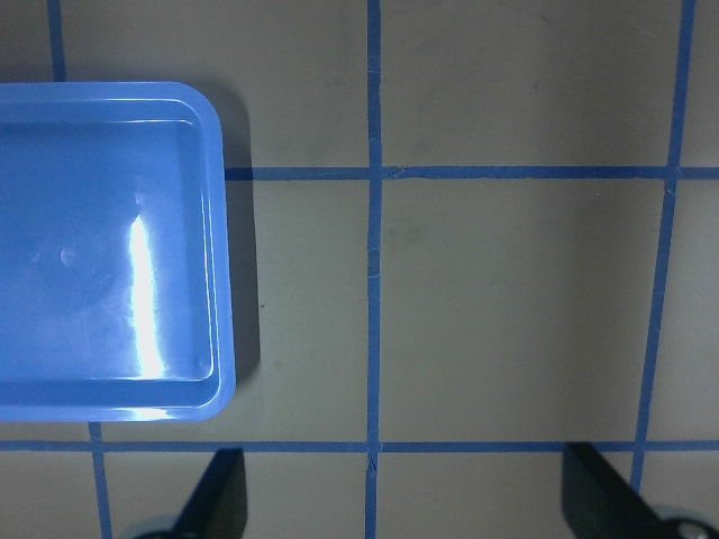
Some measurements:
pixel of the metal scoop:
No metal scoop in this image.
